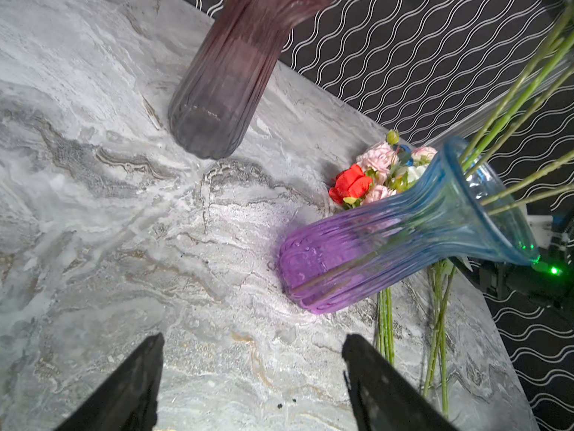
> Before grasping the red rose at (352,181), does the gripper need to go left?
No
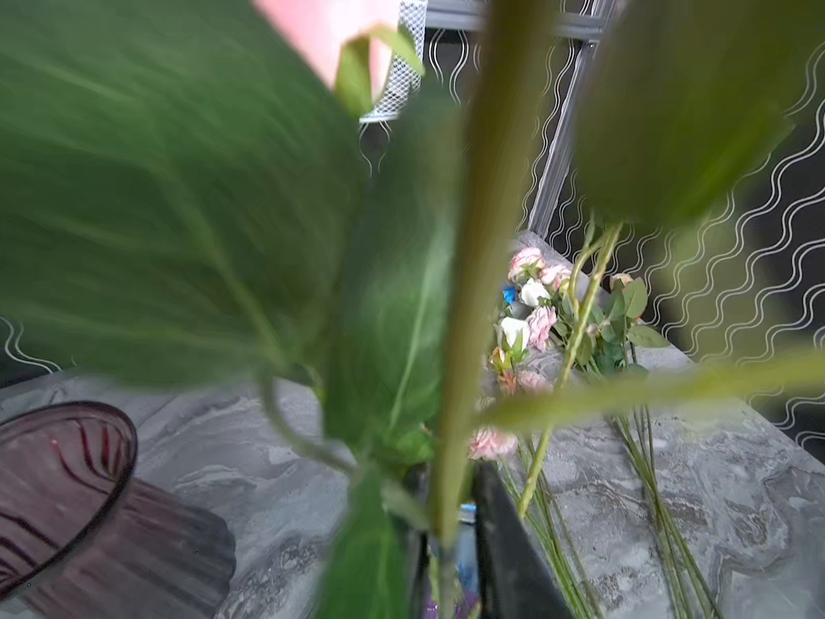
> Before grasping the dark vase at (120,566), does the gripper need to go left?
Yes
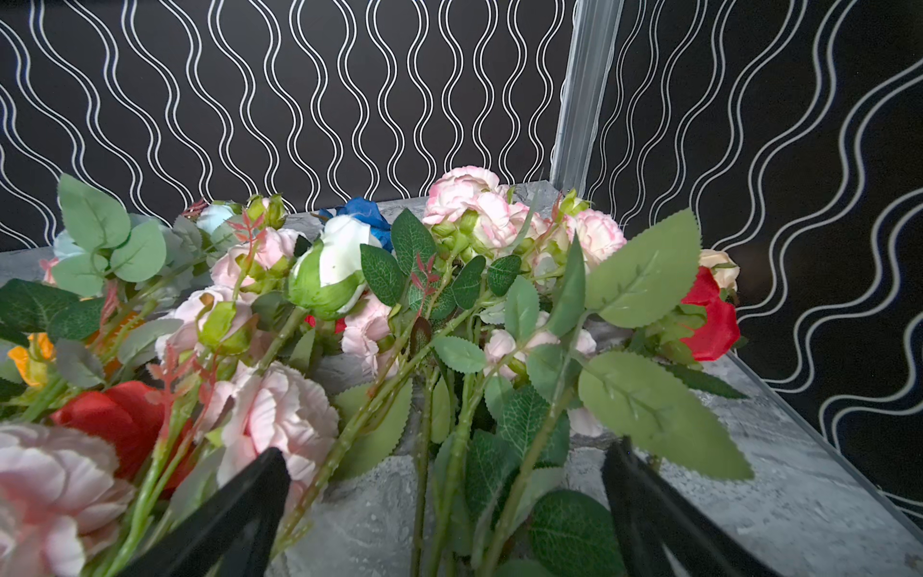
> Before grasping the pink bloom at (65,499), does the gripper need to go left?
Yes
